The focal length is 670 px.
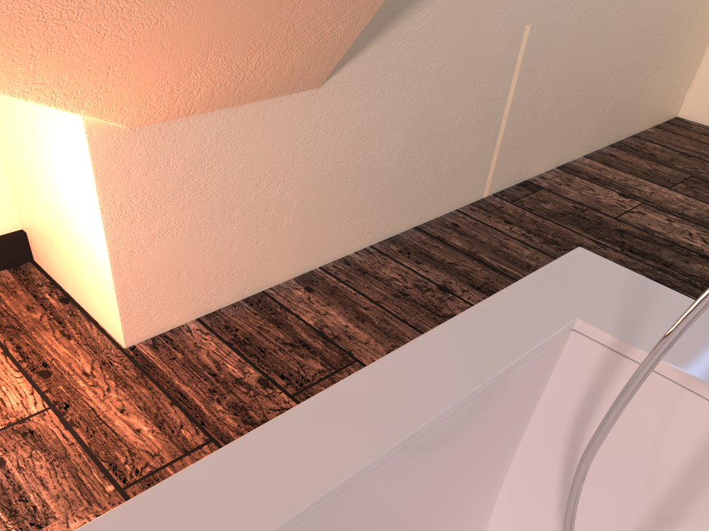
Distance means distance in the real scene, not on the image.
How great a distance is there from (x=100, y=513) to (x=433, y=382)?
913 mm

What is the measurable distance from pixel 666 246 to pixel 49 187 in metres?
1.90

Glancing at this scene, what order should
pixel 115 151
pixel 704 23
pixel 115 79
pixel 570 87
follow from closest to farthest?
pixel 115 79 → pixel 115 151 → pixel 570 87 → pixel 704 23

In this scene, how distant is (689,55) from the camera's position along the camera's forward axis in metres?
3.15

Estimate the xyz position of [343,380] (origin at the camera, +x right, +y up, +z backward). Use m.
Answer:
(-0.01, -0.11, -0.62)

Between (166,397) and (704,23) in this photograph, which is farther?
(704,23)

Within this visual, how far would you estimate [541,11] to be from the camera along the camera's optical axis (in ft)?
7.03

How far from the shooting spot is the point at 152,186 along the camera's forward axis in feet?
4.75

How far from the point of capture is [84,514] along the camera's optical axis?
125cm

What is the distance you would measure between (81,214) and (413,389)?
43.3 inches

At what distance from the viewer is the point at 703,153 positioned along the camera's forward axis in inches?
120

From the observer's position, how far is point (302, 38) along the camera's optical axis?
1.37 meters

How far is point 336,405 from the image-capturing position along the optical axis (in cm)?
59

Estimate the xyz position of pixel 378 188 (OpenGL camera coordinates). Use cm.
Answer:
(7, 23, -201)

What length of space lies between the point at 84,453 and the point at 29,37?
0.82m

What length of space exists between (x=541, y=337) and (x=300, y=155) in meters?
1.12

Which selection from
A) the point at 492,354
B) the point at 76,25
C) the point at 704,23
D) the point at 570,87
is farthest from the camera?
the point at 704,23

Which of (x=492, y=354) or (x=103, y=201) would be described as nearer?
(x=492, y=354)

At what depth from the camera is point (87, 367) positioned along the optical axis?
5.17 ft

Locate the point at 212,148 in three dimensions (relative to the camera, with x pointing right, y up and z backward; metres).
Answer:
(-0.32, 0.26, -1.51)

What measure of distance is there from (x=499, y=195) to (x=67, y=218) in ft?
5.06

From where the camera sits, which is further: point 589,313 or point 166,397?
point 166,397

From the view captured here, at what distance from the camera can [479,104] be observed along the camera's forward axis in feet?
7.09
